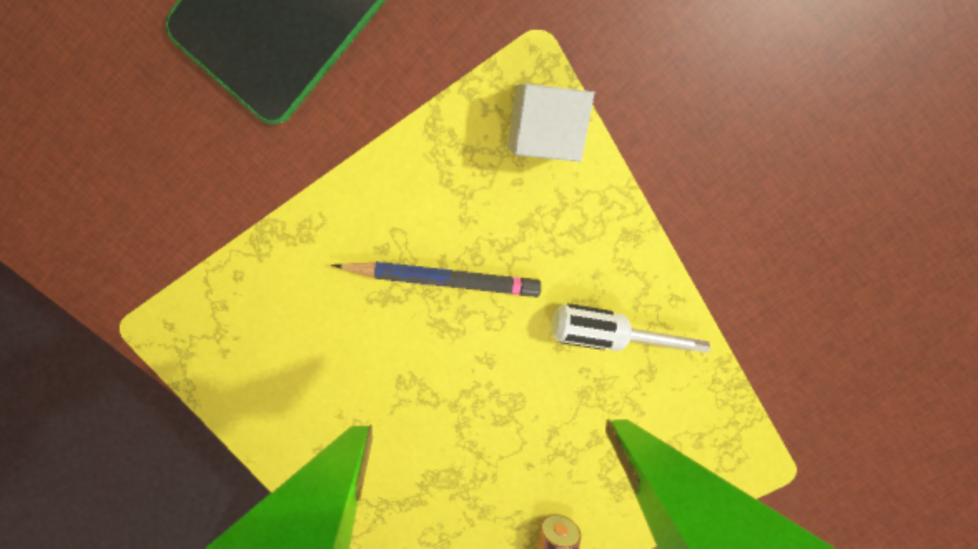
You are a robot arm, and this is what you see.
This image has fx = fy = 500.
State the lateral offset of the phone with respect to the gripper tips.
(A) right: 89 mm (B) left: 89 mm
B

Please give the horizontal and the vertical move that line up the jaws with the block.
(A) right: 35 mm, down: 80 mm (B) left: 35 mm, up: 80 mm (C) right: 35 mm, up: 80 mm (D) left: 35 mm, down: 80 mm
C

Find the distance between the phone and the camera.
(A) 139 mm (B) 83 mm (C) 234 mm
C

